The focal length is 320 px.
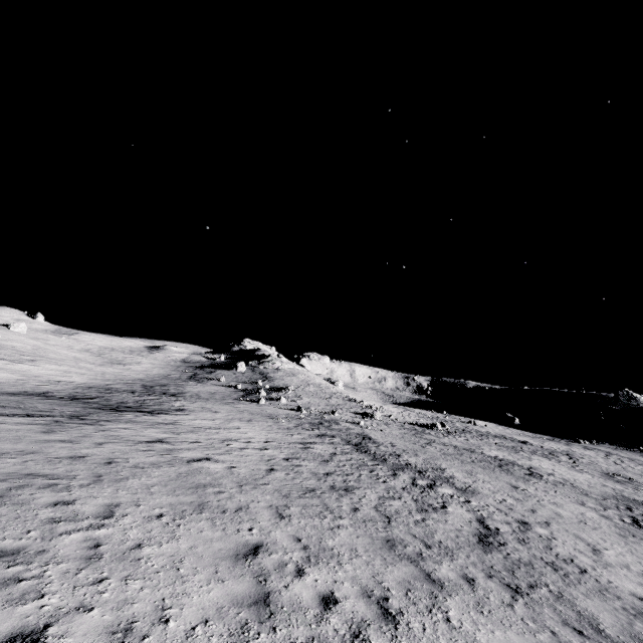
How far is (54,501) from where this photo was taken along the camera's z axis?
6.80 meters

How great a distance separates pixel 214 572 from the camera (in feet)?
18.3

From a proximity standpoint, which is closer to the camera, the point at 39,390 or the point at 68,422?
the point at 68,422

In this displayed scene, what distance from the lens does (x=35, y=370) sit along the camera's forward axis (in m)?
44.3

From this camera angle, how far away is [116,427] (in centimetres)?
1647

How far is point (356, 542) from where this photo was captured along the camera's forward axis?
828 cm

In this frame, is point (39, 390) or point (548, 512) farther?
point (39, 390)

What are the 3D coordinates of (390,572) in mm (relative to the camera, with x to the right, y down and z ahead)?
(1509, 5497, 7051)

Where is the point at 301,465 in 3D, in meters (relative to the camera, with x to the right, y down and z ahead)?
(-0.98, 7.21, 16.08)

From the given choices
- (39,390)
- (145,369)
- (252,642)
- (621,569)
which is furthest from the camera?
(145,369)

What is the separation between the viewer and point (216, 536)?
6906 millimetres

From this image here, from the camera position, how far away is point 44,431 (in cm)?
1259

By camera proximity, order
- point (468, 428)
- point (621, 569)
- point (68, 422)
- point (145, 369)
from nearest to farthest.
point (621, 569) < point (68, 422) < point (468, 428) < point (145, 369)

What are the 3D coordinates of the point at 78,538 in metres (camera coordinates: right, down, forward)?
(-4.26, 3.80, 5.65)

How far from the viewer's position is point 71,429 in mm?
13930

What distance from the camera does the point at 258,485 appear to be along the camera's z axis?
11.3m

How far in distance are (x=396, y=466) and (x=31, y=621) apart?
1973 cm

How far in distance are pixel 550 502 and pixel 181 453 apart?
2002 centimetres

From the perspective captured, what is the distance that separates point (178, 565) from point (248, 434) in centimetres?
1799

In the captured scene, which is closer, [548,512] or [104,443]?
[104,443]

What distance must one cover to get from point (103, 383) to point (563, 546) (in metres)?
53.4

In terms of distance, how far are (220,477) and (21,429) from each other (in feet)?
26.0

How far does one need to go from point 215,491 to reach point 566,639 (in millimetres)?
8651
